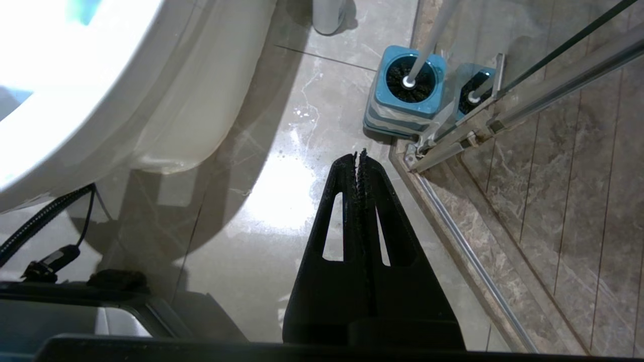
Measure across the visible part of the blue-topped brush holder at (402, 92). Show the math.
Actual size: about 10.8 cm
Endpoints: (372, 85), (440, 101)
Size in the image = sqrt((440 - 372)^2 + (101 - 85)^2) = 70 px
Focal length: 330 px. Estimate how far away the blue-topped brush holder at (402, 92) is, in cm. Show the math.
Depth = focal length * actual size / size in the image = 330 * 10.8 / 70 = 50.9 cm
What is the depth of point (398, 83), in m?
0.512
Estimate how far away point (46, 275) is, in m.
0.455
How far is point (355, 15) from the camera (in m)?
0.699
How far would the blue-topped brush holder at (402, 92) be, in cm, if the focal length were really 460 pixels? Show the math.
Depth = focal length * actual size / size in the image = 460 * 10.8 / 70 = 71.0 cm
